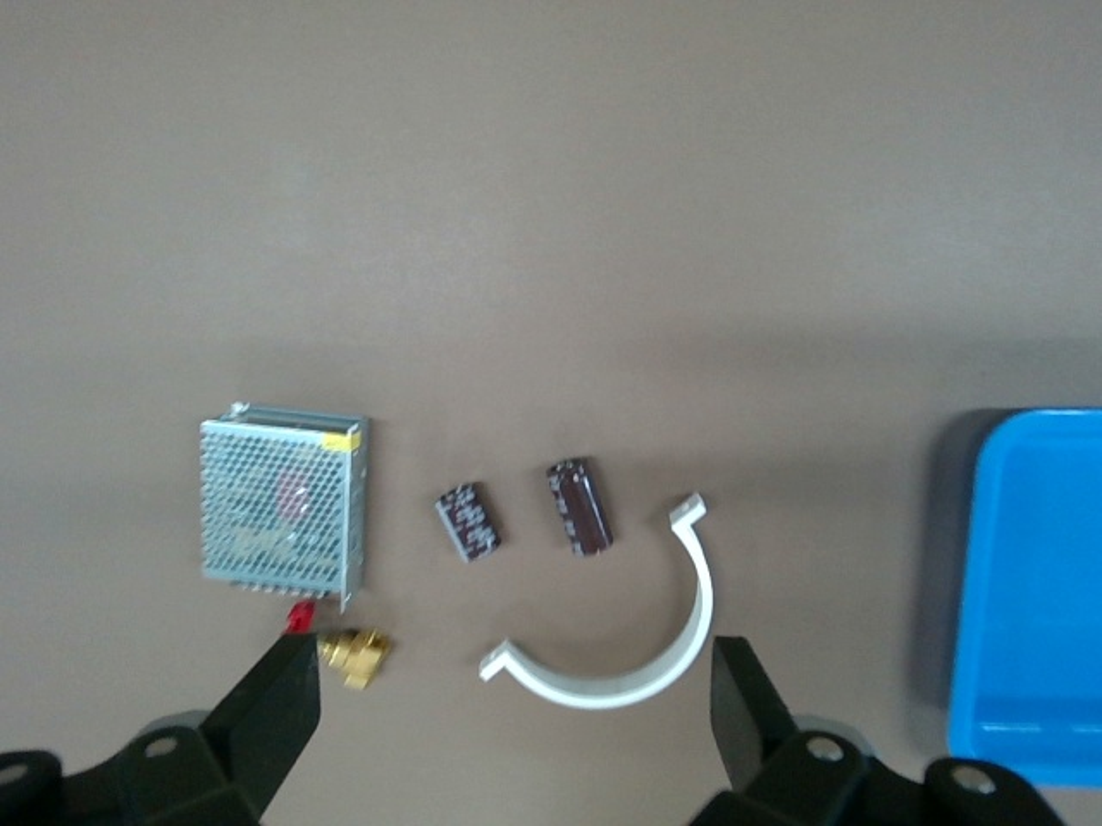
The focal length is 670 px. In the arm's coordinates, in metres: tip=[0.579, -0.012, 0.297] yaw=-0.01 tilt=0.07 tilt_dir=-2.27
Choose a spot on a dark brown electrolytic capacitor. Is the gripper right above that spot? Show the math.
Dark brown electrolytic capacitor: pixel (572, 486)
Spot straight below the gripper: (561, 448)
Offset right in the picture: about 0.007 m
Offset up in the picture: about -0.022 m
Picture right, in the arm's axes = (cos(yaw), sin(yaw)) = (cos(-0.01), sin(-0.01)) = (1.000, -0.010)
Picture up, in the arm's axes = (-sin(yaw), cos(yaw)) = (0.010, 1.000)
Move = offset right * picture right + offset up * picture up = 0.007 * (1.000, -0.010) + (-0.022) * (0.010, 1.000) = (0.007, -0.022) m
Target = tip + move = (0.579, -0.012) + (0.007, -0.022) = (0.586, -0.034) m
Distance to move = sqrt(0.007^2 + (-0.022)^2) = 0.023 m
Lined up (within 0.02 m)? 0.023 >= 0.02, so no
